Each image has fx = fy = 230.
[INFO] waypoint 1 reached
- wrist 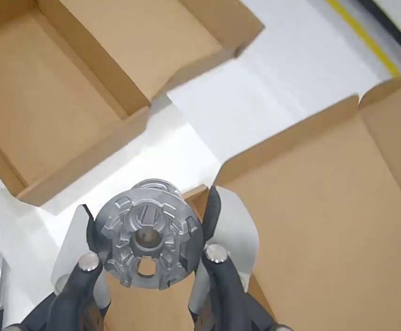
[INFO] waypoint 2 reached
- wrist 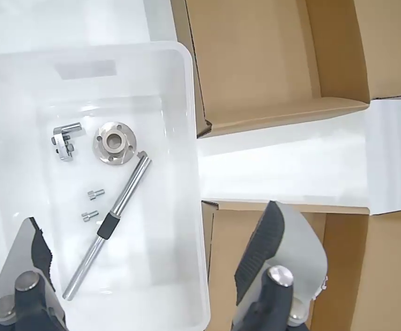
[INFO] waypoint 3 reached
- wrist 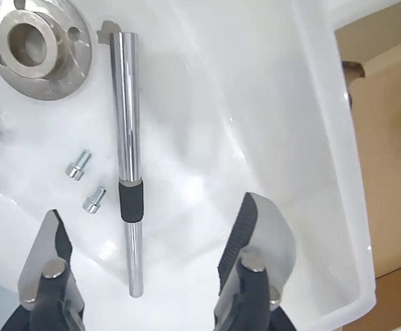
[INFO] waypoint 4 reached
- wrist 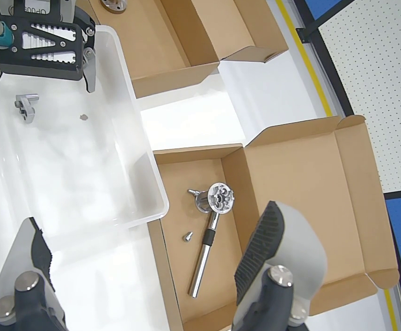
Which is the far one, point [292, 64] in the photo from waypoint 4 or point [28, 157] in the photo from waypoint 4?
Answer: Point [292, 64] in the photo from waypoint 4
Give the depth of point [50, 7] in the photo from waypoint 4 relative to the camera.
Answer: Roughly 0.161 m
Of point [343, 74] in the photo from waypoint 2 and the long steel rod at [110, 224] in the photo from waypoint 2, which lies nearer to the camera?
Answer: The long steel rod at [110, 224] in the photo from waypoint 2
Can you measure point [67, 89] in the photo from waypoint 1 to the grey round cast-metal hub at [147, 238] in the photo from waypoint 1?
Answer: Roughly 0.355 m
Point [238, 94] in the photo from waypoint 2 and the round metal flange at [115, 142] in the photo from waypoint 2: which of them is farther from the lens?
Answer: Point [238, 94] in the photo from waypoint 2
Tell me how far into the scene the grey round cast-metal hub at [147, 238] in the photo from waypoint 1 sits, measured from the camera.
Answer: Roughly 0.108 m
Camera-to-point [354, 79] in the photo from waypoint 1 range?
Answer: Roughly 1.293 m
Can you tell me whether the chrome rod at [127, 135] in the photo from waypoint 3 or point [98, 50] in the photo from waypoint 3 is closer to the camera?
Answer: Point [98, 50] in the photo from waypoint 3
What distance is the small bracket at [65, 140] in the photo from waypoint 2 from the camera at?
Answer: Roughly 0.269 m
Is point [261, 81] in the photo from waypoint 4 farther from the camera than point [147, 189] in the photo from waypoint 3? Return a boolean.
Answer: True
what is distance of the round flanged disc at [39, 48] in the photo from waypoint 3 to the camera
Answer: Roughly 0.117 m
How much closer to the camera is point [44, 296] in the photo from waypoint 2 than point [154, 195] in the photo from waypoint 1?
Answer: 0.044 m
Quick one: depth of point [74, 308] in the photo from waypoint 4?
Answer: Roughly 0.297 m
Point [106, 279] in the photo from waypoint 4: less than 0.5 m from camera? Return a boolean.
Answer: True
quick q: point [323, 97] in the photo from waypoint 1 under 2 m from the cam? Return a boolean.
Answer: True
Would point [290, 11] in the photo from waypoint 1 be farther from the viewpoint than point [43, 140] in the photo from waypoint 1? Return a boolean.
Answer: True
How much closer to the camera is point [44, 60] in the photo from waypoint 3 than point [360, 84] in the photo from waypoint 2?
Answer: 0.202 m
